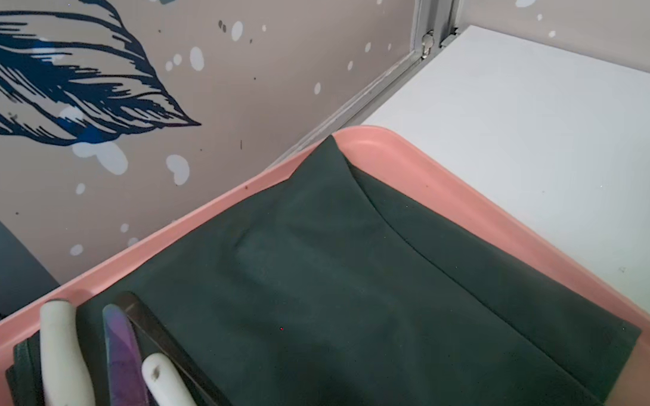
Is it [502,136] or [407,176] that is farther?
[502,136]

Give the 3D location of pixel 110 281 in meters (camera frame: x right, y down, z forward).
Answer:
(-0.140, 0.048, 0.244)

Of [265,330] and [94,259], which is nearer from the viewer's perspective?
[265,330]

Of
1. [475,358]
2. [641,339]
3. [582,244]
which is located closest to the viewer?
[475,358]

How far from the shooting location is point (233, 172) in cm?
35.2

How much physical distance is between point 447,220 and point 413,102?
0.134m

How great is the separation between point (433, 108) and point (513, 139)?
66 millimetres

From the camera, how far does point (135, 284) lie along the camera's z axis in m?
0.239

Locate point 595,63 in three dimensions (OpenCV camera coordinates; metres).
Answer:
(0.231, -0.111, 0.389)

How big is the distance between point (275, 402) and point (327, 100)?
0.298 meters

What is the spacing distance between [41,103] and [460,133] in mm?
289

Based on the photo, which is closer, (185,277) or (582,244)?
(185,277)

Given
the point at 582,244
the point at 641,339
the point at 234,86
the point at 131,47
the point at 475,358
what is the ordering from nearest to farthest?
1. the point at 475,358
2. the point at 641,339
3. the point at 131,47
4. the point at 582,244
5. the point at 234,86

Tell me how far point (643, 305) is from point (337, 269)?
0.165 m

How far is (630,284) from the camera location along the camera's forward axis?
0.244 meters

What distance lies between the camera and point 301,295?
22.5 centimetres

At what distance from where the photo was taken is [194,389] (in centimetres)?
19.8

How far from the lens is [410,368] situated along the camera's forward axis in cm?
19.5

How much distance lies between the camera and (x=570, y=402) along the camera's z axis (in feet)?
0.586

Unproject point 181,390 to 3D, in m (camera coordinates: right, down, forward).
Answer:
(-0.073, 0.089, 0.191)

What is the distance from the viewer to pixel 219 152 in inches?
13.02

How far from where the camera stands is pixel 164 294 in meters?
0.232

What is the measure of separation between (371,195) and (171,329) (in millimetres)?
153
